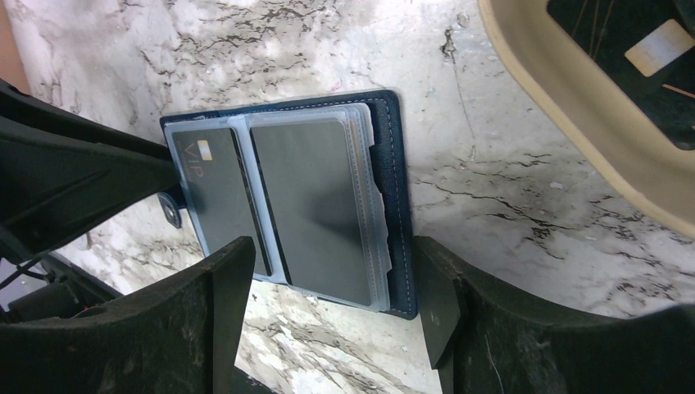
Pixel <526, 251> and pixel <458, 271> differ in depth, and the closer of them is pixel <458, 271>.
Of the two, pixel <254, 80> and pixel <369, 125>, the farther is pixel <254, 80>.
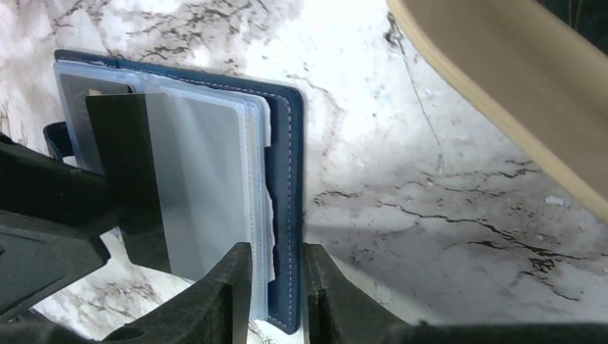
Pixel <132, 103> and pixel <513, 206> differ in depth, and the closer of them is pixel <513, 206>.
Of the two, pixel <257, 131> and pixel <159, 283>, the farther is pixel <159, 283>.
